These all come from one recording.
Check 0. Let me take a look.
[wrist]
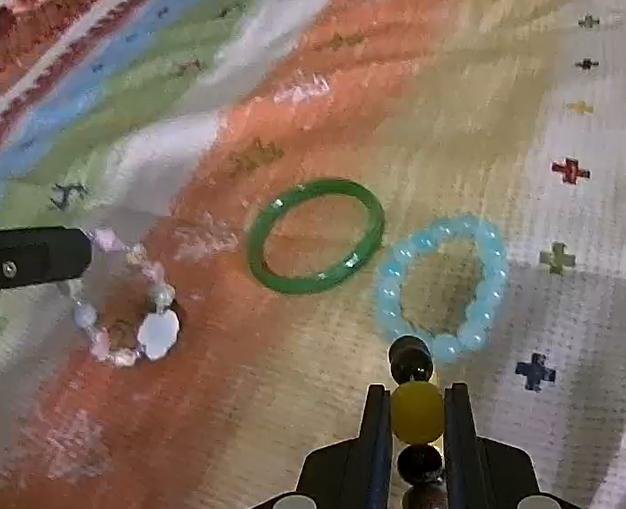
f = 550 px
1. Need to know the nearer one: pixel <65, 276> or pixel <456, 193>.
It's pixel <65, 276>.
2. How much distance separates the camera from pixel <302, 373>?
It's roughly 9.3 inches from the lens.
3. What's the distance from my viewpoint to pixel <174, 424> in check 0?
9.4 inches, roughly.
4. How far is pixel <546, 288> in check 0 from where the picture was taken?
It's 8.7 inches away.
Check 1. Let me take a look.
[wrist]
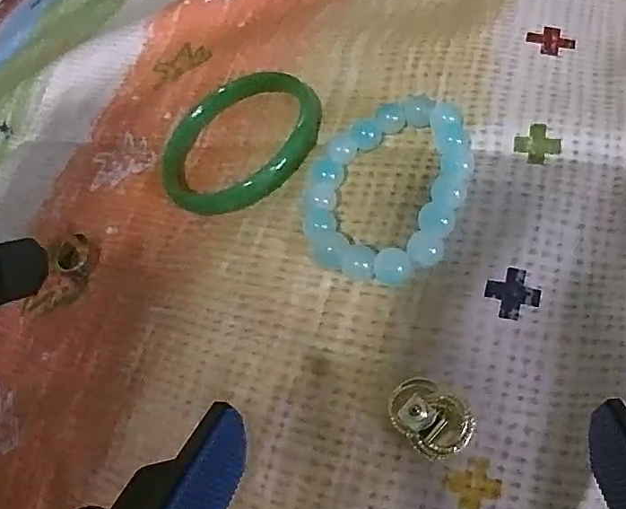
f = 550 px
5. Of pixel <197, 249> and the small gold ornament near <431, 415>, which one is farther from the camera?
Pixel <197, 249> is further.
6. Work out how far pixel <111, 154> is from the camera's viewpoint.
Around 10.4 inches.
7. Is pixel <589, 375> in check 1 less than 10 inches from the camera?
yep
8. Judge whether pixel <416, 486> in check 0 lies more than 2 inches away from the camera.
yep
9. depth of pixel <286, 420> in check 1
The depth is 6.3 inches.
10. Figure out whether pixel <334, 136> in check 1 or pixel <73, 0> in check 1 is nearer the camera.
That would be pixel <334, 136> in check 1.
